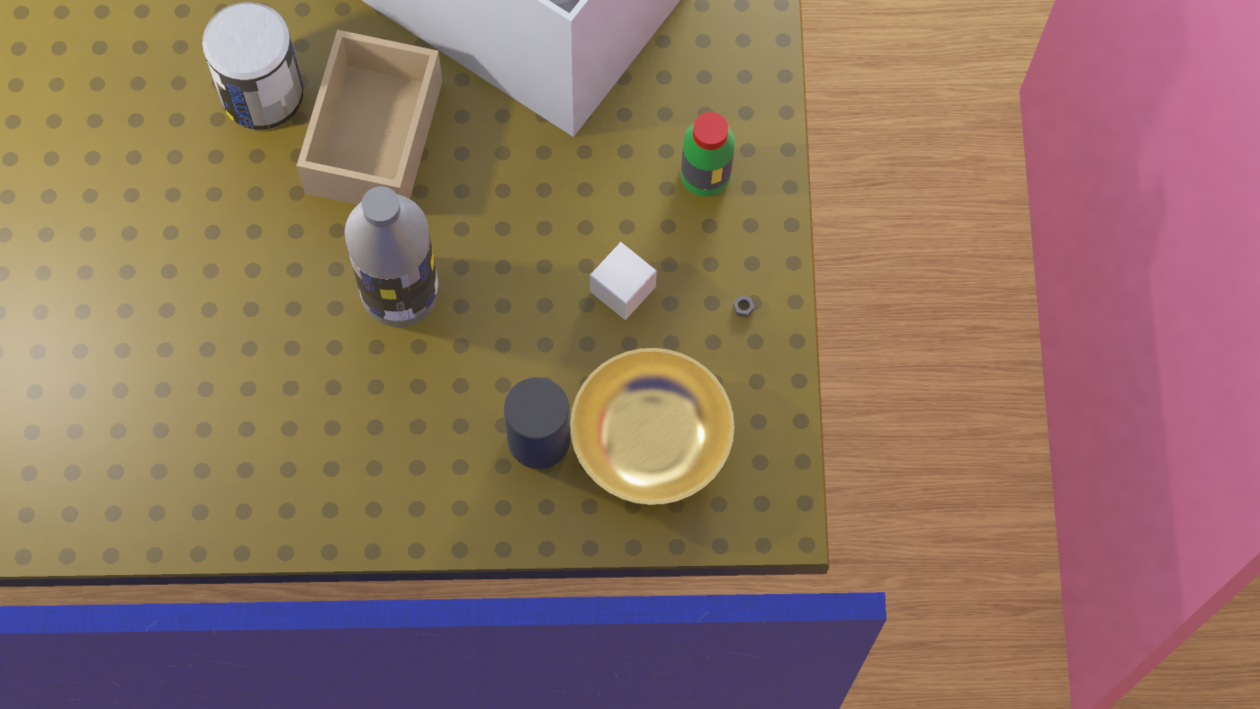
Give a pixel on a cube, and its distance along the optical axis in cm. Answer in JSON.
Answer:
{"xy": [623, 281], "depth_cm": 196.7}

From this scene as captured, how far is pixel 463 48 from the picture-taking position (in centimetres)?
204.2

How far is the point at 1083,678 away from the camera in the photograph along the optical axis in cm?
254.8

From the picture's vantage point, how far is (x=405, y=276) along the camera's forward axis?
1890 millimetres

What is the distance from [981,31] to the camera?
2899 millimetres

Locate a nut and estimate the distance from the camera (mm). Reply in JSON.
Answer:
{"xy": [744, 300], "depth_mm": 2002}

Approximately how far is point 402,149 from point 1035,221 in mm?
1010

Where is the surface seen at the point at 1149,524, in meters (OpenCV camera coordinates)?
(0.506, 0.165, 2.237)

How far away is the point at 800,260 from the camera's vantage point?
6.627 feet

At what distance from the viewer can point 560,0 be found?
1.968m

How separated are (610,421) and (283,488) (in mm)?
282

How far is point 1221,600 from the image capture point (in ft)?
6.668

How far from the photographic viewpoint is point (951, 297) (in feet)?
9.115

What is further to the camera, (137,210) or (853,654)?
(137,210)

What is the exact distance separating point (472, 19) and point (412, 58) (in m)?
0.085

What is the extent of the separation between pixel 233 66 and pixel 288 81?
61 mm

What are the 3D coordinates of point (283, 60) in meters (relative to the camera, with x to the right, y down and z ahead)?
(-0.296, -0.251, 1.963)

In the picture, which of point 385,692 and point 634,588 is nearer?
point 385,692
